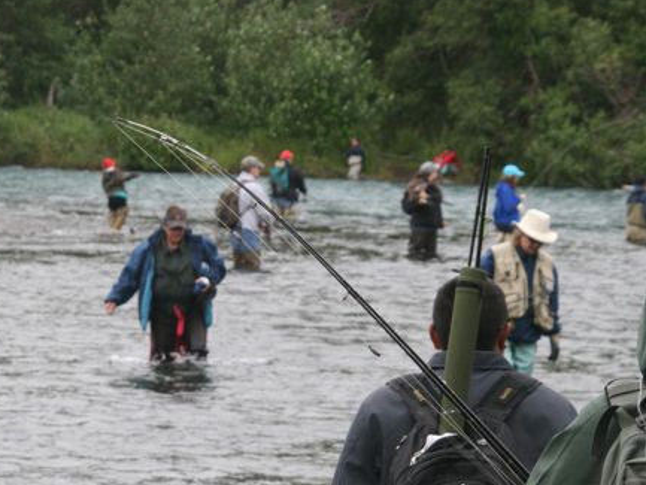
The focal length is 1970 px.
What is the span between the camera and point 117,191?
36.2 meters

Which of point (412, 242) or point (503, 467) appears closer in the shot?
point (503, 467)

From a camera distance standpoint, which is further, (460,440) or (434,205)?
(434,205)

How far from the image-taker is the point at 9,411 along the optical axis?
571 inches

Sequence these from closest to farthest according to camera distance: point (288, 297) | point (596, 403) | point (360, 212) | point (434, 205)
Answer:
point (596, 403) → point (288, 297) → point (434, 205) → point (360, 212)

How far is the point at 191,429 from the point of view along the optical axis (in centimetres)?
1388

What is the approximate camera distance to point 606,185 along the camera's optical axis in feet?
246

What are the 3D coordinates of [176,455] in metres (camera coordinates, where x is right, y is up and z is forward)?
(-0.95, -1.39, 12.75)

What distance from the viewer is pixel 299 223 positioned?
139 feet

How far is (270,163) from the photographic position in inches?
3145

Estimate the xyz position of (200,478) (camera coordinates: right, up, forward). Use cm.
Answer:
(-75, -144, 1195)

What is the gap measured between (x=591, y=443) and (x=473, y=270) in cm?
91

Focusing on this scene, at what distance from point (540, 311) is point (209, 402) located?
9.62 feet

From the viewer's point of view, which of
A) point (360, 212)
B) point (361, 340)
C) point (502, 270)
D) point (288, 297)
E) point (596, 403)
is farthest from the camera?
point (360, 212)

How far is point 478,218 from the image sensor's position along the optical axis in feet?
15.6

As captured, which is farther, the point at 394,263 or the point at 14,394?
the point at 394,263

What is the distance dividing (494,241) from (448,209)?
70.2 ft

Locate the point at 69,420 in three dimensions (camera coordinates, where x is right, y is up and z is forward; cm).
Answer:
(-183, -128, 1417)

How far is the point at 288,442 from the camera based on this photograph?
13.5 meters

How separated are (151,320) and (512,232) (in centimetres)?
390

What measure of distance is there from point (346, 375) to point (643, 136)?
61293mm

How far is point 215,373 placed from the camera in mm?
17022

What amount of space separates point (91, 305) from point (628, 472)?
1972 cm
